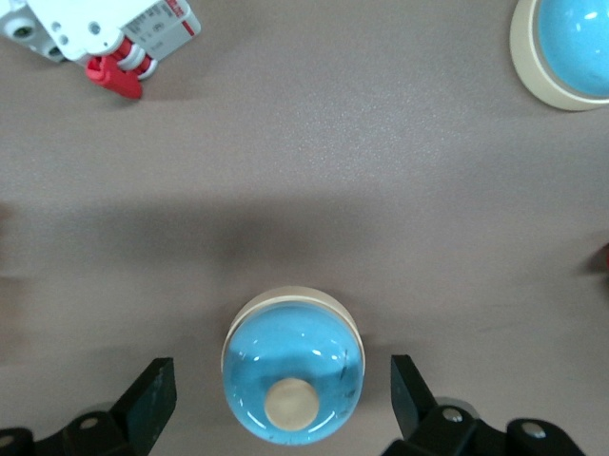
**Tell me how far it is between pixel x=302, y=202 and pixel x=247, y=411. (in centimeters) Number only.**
8.7

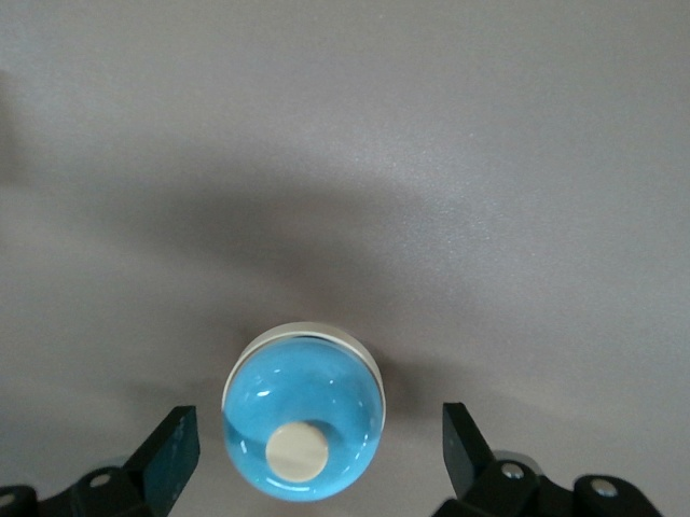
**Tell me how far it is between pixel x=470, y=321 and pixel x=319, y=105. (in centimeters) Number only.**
10.3

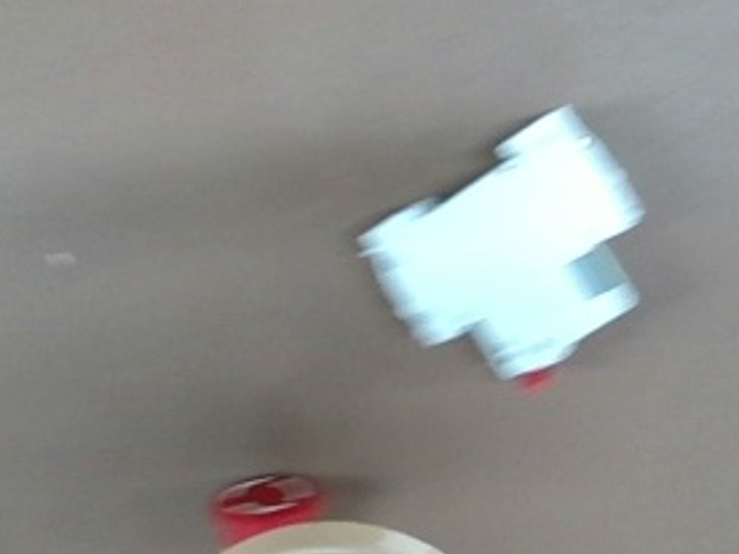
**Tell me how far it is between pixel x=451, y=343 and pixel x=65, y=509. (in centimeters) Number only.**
16.5

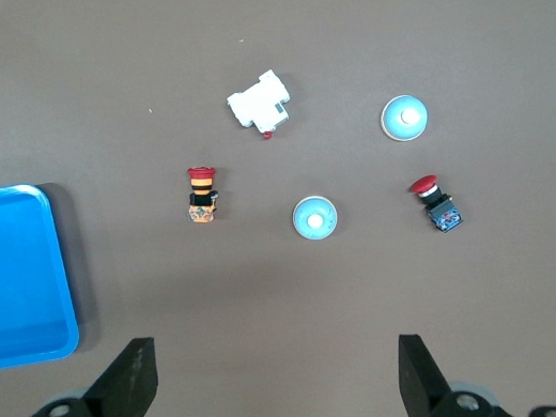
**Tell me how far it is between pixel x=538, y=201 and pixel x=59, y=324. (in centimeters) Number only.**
74.3

